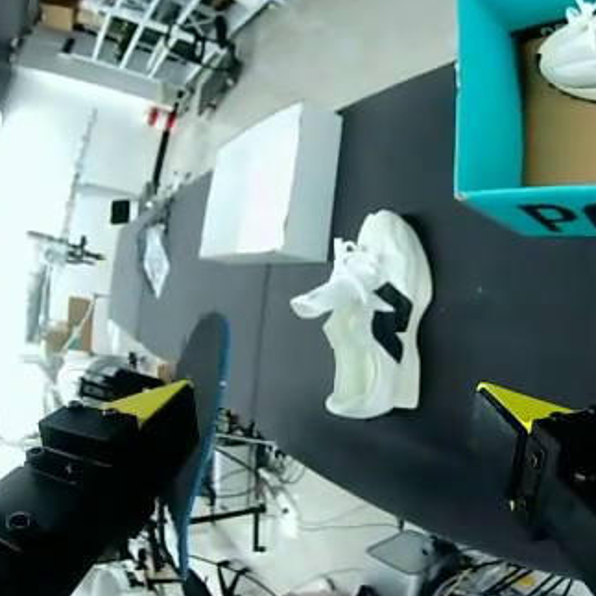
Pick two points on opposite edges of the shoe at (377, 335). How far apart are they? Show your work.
True size: about 24.8 cm
Opposite edges: (344, 240), (403, 409)
Apparent size = sqrt((403 - 344)^2 + (409 - 240)^2) = 179 px
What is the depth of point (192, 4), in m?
3.05
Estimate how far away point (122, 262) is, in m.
2.31
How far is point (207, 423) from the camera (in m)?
0.25
